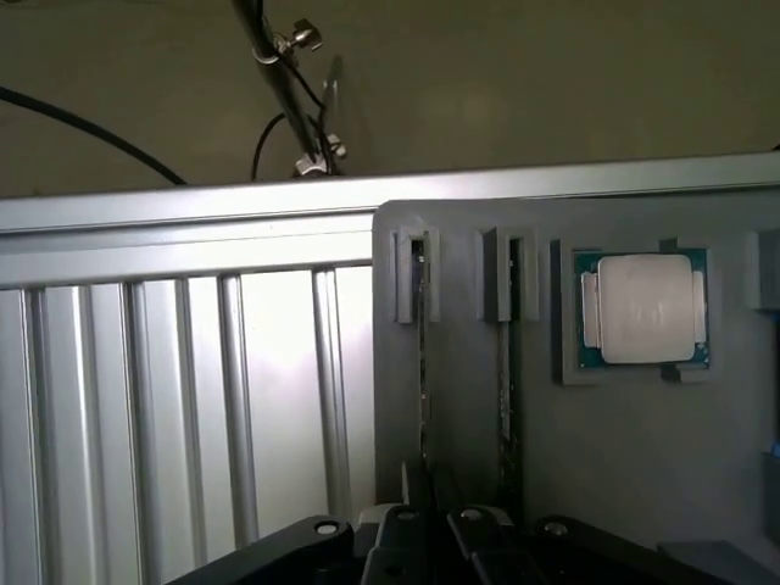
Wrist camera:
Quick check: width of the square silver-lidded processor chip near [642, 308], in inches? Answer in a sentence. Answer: Side to side, the width of the square silver-lidded processor chip near [642, 308] is about 2.1 in.
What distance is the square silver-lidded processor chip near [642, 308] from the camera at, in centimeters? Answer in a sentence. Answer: The square silver-lidded processor chip near [642, 308] appears at a camera distance of 18.3 cm.
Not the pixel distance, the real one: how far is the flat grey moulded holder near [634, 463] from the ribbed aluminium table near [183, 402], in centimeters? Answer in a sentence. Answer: distance from the flat grey moulded holder near [634, 463] to the ribbed aluminium table near [183, 402] is roughly 18.9 cm
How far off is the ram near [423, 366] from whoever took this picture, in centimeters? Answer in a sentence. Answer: The depth of the ram near [423, 366] is 18.6 cm.
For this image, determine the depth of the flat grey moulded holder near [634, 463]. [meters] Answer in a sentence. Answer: The flat grey moulded holder near [634, 463] has a depth from the camera of 0.195 m.
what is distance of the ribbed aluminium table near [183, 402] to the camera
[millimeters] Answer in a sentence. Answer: The ribbed aluminium table near [183, 402] appears at a camera distance of 201 mm.
